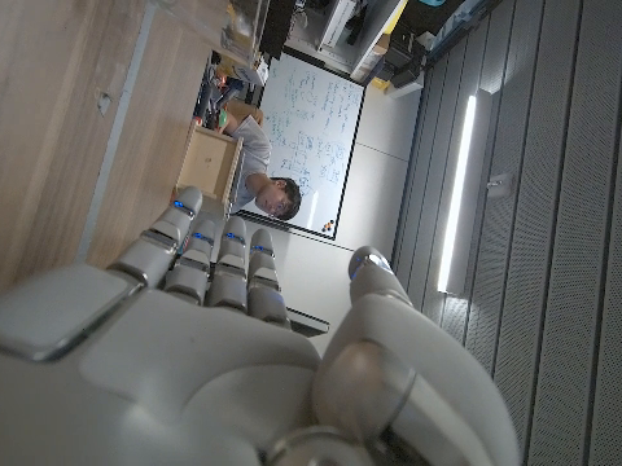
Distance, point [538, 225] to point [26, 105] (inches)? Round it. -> 72 inches
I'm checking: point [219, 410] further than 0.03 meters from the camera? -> yes
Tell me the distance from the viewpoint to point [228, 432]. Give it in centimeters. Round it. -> 5 centimeters
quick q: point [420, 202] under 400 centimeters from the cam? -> yes
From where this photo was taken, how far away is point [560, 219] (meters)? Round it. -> 1.41 meters
